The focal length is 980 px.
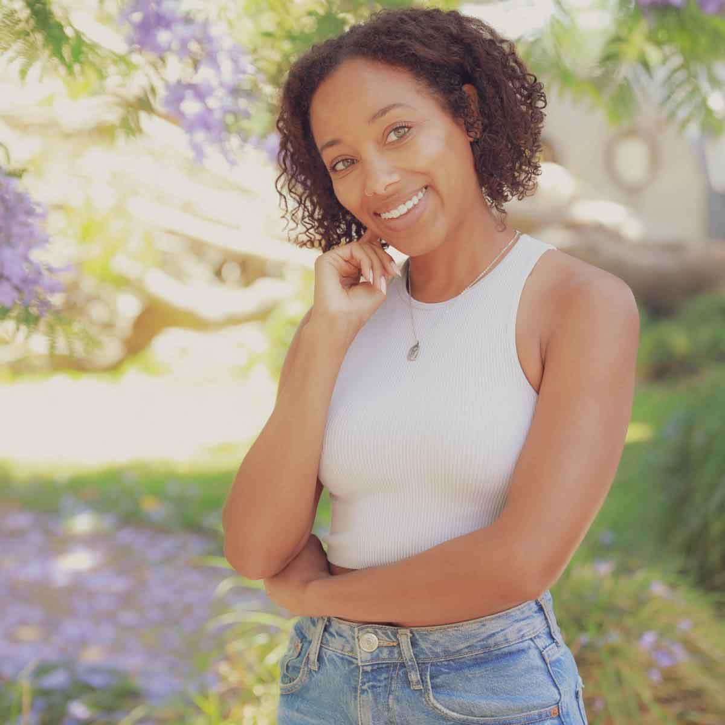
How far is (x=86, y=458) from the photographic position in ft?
24.0

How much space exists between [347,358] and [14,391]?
7.99 meters

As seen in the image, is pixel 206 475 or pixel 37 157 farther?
pixel 206 475

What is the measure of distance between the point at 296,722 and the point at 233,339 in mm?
8014

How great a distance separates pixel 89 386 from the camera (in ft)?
30.6

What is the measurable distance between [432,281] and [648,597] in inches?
76.2

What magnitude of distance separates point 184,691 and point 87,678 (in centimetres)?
42

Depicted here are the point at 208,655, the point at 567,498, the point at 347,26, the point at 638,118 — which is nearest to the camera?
the point at 567,498

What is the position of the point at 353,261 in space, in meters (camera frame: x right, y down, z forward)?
(-0.02, -0.20, 1.90)

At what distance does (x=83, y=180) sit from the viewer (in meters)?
4.78

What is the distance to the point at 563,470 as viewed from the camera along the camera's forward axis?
148cm

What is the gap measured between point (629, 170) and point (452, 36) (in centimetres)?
1280

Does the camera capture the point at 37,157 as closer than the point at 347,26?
No

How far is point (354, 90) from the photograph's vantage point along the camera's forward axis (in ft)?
5.65

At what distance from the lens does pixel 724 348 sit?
8.50m

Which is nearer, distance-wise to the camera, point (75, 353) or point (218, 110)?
point (75, 353)

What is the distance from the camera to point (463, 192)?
177 centimetres

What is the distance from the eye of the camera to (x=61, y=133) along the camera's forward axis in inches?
186

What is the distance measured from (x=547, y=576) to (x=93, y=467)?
19.8 feet

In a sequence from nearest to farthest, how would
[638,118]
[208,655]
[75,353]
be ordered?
1. [75,353]
2. [208,655]
3. [638,118]

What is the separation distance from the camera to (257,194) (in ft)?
16.1

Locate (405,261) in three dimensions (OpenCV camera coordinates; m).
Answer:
(0.09, -0.20, 1.96)

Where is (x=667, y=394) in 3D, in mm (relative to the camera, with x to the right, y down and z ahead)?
(2616, 277, 8375)
